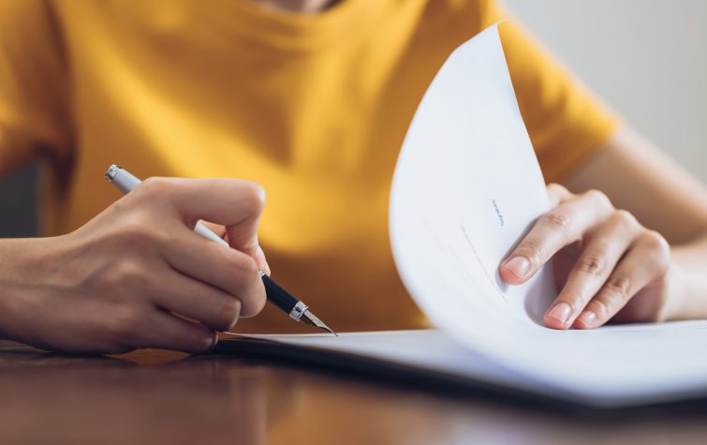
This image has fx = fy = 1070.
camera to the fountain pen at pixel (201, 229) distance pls around 0.472 meters
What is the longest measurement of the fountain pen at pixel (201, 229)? around 0.122 meters
